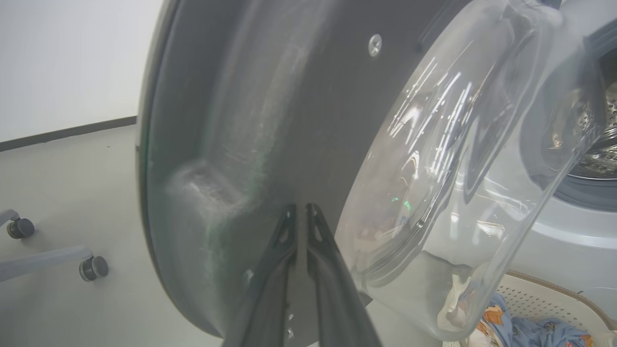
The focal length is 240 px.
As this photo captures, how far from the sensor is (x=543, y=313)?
1.477 ft

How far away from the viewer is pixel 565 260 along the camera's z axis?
0.433 m

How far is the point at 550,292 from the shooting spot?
0.455 metres

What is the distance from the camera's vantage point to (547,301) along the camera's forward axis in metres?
0.447

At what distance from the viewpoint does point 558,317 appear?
43.8 cm

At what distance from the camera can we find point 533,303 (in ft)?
1.487
